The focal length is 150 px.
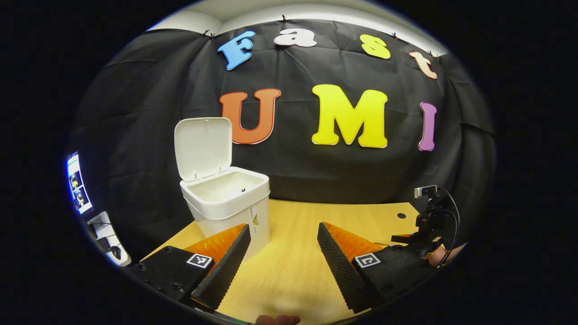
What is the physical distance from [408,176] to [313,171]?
0.53 m

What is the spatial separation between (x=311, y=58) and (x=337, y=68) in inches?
5.42

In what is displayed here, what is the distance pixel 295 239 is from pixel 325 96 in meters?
0.66

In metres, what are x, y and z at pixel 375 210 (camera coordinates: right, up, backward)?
(0.449, -0.255, -0.609)

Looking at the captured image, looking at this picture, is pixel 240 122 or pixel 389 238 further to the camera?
pixel 240 122

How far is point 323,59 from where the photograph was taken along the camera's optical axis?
1.599ft

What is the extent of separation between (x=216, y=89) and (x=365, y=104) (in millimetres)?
739

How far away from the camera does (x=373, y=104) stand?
0.50m

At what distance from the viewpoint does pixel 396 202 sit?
63.3 cm

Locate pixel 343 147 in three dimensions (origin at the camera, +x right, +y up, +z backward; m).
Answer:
(0.237, 0.091, -0.578)

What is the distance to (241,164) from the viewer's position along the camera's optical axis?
2.236 ft

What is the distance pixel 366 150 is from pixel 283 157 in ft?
1.23

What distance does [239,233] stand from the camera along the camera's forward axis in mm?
116

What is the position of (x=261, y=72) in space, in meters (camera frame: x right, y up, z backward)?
(-0.131, 0.516, -0.556)

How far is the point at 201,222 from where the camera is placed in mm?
304

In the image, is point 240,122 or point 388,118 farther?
point 240,122

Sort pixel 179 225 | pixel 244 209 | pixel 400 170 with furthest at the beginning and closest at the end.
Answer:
pixel 179 225 → pixel 400 170 → pixel 244 209

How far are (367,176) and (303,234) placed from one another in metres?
0.41

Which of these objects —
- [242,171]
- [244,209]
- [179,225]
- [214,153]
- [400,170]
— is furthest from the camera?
[179,225]

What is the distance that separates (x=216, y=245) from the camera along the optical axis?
0.09 meters

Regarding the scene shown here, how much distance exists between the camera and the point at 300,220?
585 mm

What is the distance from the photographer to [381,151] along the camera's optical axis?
543mm

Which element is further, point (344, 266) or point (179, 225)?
point (179, 225)
